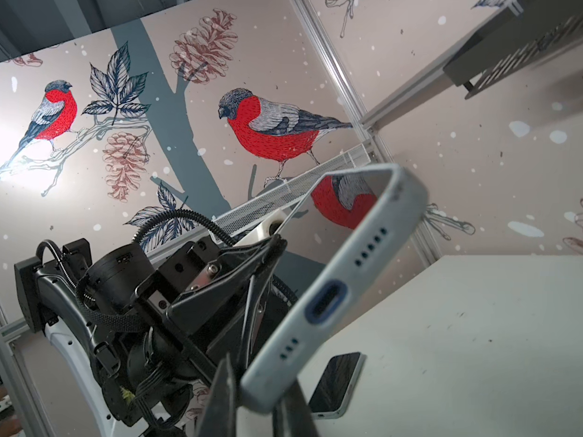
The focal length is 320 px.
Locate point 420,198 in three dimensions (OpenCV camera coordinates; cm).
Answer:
(3.2, -0.5, 8.5)

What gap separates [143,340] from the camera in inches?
9.83

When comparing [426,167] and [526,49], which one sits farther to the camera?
[426,167]

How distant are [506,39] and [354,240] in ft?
1.58

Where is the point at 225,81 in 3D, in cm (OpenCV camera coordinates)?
(-18.9, -36.3, 85.3)

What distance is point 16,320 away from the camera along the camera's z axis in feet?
2.09

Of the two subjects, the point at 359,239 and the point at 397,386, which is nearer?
the point at 359,239

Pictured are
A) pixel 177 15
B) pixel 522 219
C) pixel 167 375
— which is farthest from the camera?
pixel 177 15

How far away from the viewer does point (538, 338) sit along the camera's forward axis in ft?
1.64

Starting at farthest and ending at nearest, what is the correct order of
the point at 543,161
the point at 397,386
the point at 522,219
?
the point at 522,219 > the point at 543,161 > the point at 397,386

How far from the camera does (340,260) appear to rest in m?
0.08

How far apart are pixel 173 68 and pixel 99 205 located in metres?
0.39

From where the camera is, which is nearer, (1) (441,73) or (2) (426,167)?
(1) (441,73)

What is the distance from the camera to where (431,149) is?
32.58 inches

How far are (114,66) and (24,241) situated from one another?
0.46m

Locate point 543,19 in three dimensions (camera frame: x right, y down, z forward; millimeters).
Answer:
(288, -217, 388)

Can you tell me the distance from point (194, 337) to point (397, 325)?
0.60m

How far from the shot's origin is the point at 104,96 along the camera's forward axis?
749 millimetres

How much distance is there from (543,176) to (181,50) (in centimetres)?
87.1

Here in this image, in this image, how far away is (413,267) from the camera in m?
0.97

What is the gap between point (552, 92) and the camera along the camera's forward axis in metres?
0.57

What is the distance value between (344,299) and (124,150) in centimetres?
82.4

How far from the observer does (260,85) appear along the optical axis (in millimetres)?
882
